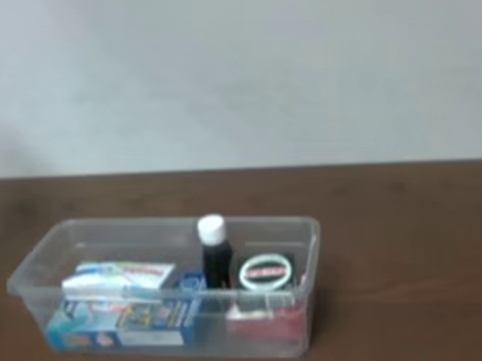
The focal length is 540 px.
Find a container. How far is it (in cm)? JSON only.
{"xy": [241, 323], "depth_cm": 54.0}
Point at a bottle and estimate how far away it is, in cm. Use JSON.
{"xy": [211, 224], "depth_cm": 57.9}
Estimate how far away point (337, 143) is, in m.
0.896
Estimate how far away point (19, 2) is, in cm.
80.8
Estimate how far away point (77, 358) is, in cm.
59.2
